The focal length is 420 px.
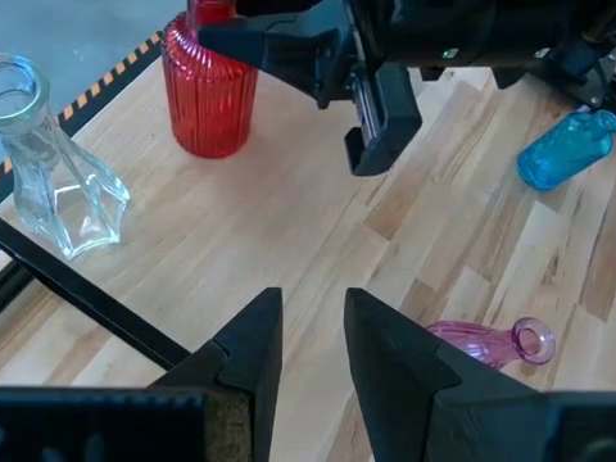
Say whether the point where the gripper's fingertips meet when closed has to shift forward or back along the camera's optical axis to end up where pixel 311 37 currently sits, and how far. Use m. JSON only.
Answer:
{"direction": "forward", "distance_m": 0.101}

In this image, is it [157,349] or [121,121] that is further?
[121,121]

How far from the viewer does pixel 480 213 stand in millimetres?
530

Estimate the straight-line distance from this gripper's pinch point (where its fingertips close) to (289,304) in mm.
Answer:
329

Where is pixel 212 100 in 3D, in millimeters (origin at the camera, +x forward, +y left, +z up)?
(256, 60, 81)

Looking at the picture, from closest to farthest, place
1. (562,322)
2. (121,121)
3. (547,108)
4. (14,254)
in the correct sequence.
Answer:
(14,254)
(121,121)
(562,322)
(547,108)

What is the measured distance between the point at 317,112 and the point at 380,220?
0.185 meters

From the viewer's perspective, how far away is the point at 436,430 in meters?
0.061

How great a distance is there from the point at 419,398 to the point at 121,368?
0.376 meters

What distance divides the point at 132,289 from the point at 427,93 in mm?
486

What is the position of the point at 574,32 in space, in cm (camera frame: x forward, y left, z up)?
(27.7, -17.0, 12.7)

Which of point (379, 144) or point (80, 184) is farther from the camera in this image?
point (80, 184)

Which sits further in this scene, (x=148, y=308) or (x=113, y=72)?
(x=113, y=72)

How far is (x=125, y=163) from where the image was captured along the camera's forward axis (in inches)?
11.55

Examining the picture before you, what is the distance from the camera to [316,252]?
11.91 inches

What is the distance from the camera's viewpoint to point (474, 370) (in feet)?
0.218

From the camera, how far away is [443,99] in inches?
23.23

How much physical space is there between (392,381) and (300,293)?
0.366 metres

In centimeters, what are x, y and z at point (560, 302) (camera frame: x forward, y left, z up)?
(50.7, -29.7, -8.4)

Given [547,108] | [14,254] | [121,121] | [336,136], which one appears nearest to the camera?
[14,254]

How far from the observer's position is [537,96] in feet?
2.076

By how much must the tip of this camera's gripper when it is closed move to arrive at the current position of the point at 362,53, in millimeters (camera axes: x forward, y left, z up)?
(104, -25, 110)

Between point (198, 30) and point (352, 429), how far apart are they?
0.365m

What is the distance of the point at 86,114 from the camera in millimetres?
1390

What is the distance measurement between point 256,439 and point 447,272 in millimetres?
457

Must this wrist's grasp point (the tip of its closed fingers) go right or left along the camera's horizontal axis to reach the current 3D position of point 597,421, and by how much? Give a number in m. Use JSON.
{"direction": "right", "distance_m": 0.023}

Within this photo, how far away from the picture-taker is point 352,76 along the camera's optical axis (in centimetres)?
21.9
